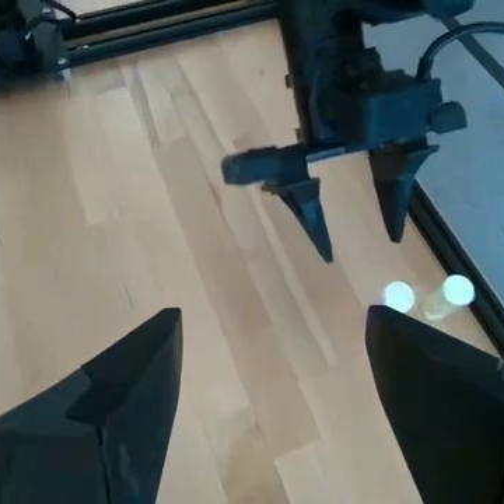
(1) From the wrist camera's view, if the gripper slides left, is it moving toward or away from the bottle seen at (x=452, y=298)?
Solution: away from
(2) If I flick the bottle seen at (x=452, y=298) sideways toward whichever left-or-right border of the image is farthest, does it go left or right?
Solution: left
(3) Counting everything to the gripper's right as seen by the camera, is the white cap seen at (x=399, y=287) one of the things counted?
Solution: yes
